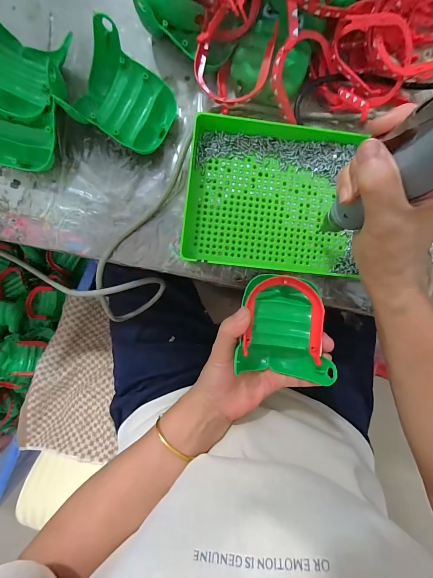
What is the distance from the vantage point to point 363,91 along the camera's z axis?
30.1 cm

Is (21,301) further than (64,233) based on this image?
Yes

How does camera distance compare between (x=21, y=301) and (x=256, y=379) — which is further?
(x=21, y=301)

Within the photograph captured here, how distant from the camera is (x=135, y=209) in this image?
32.1cm

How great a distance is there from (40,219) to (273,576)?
36.9 centimetres

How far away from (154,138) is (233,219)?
0.394 feet

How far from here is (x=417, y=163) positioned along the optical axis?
0.532ft

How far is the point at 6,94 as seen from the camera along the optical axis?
0.273 meters

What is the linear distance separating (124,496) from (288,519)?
6.56 inches

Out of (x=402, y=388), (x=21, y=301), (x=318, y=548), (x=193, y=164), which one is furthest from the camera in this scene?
(x=21, y=301)

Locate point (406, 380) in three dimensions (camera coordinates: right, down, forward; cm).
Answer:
(17.1, 8.2, 25.3)

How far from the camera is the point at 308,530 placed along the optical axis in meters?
0.185

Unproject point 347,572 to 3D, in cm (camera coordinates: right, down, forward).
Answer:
(7.8, 16.7, 16.5)

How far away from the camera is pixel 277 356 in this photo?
299mm

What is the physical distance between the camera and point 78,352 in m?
0.604

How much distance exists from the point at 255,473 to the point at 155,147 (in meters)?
0.337

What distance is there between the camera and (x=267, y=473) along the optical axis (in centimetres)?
24.7

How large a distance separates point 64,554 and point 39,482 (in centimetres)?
31.5

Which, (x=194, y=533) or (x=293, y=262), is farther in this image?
(x=293, y=262)

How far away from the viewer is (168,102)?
307 mm

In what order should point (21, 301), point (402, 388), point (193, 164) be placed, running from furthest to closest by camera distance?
point (21, 301)
point (193, 164)
point (402, 388)

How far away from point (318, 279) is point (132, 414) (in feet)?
1.084

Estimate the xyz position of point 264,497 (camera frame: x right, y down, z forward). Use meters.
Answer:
(0.036, 0.158, 0.213)
